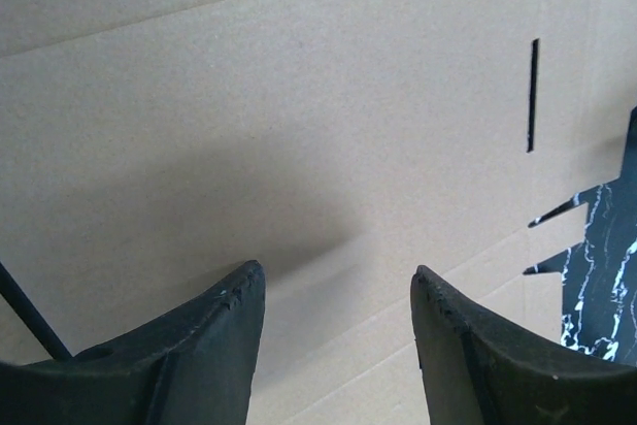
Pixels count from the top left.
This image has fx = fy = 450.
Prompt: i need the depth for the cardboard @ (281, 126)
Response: About 14.0 centimeters from the camera.

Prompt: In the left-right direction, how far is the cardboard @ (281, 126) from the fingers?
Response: Looks like 1.7 centimeters to the left.

